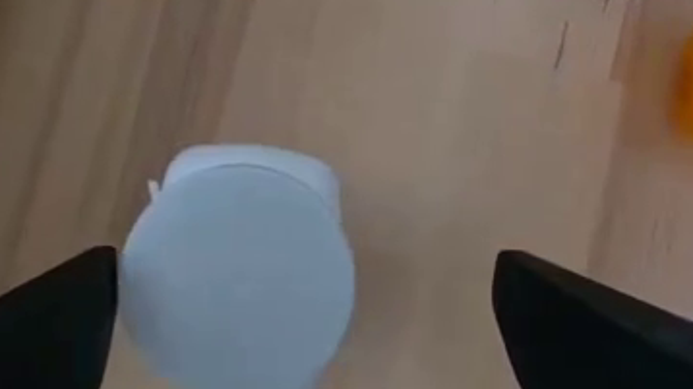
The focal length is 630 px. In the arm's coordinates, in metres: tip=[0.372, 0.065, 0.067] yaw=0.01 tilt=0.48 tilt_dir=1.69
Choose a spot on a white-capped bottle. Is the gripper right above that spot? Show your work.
White-capped bottle: at (241, 300)
Where the gripper would land: (319, 283)
Error right in the image ≈ -0.013 m
Error up in the image ≈ -0.003 m
Image right, in the arm's axes = (cos(yaw), sin(yaw)) = (cos(0.01), sin(0.01)) = (1.000, 0.010)
Image up, in the arm's axes = (-sin(yaw), cos(yaw)) = (-0.010, 1.000)
Move = error right × image right + error up × image up = -0.013 × (1.000, 0.010) + (-0.003) × (-0.010, 1.000) = (-0.013, -0.003) m
Target = tip + move = (0.372, 0.065) + (-0.013, -0.003) = (0.359, 0.062) m
Distance to move = √((-0.013)² + (-0.003)²) = 0.013 m
Lined up (within 0.02 m)? 0.013 < 0.02, so yes
